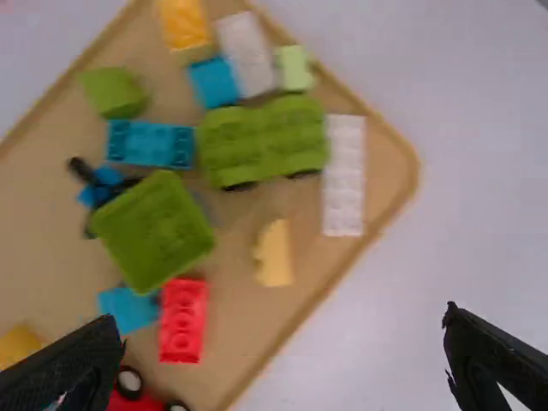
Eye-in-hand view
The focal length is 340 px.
Q: If this photo were rotated 90 degrees clockwise, would the small yellow curved block @ (275,254) end up above or below the green box-like block @ (154,231)?
A: below
Q: Would it be wrong to say the green box-like block @ (154,231) is in the right half of the picture?
A: yes
Q: If you rotated the image a full 360 degrees, which side of the small yellow curved block @ (275,254) would the red brick @ (182,319) be on, right or left?
A: left
Q: With pixel columns counted from the left edge, is the centre column minus the red brick @ (182,319)'s column negative or positive?
A: positive
